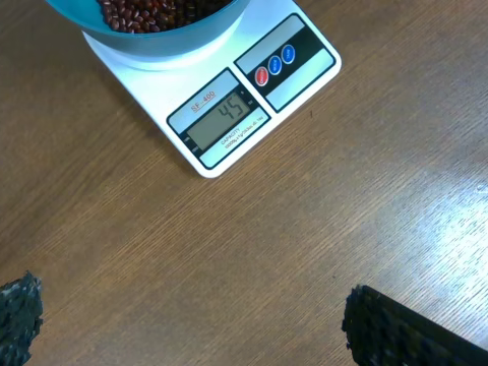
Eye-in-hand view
**Question:** From where this photo was taken, how far away is the white scale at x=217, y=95, in inches?
**Answer:** 10.6 inches or so.

**Question:** how much do we translate the arm in the plane perpendicular to the gripper's axis to target the white scale
I need it in inches.
**Answer:** Roughly 0.6 inches to the right and 0.7 inches up.

